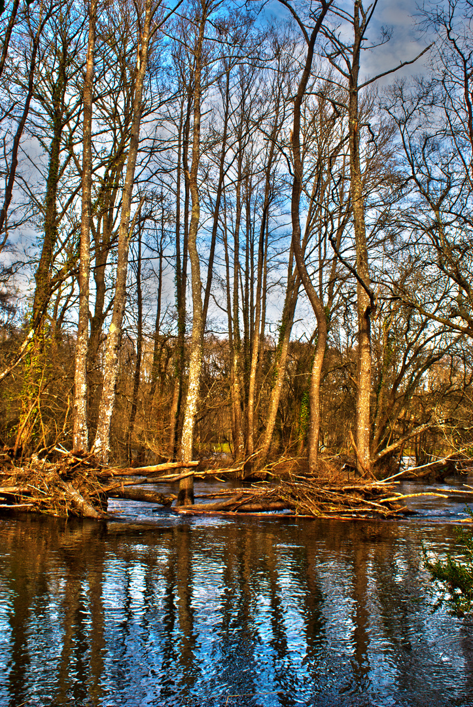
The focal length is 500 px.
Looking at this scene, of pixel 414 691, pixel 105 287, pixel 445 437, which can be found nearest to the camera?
pixel 414 691

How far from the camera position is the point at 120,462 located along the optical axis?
2352cm

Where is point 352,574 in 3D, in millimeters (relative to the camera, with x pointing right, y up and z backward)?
(1672, -3187, -7270)

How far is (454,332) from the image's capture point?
744 inches

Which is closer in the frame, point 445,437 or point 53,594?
point 53,594

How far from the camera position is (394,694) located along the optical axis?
386 cm

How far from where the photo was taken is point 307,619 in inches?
213

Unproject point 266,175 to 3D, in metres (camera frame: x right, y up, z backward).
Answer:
(1.49, 8.77, -24.88)

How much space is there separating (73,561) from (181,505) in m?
6.12

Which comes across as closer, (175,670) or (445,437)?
(175,670)

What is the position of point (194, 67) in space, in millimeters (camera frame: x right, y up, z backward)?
(-1259, 8606, -15141)

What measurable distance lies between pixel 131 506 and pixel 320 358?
7607 millimetres

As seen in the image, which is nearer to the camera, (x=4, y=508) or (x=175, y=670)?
(x=175, y=670)

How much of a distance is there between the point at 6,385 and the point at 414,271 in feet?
47.9

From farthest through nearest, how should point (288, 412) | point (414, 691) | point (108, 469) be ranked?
point (288, 412), point (108, 469), point (414, 691)

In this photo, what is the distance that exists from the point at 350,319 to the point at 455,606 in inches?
625

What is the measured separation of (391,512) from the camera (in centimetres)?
1282

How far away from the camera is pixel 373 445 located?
18734mm

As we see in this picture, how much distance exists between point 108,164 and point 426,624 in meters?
18.8

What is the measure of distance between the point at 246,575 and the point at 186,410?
7.03 m

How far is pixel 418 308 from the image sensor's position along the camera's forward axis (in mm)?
15609

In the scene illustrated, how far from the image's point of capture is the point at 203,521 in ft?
38.6

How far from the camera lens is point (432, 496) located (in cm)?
1856
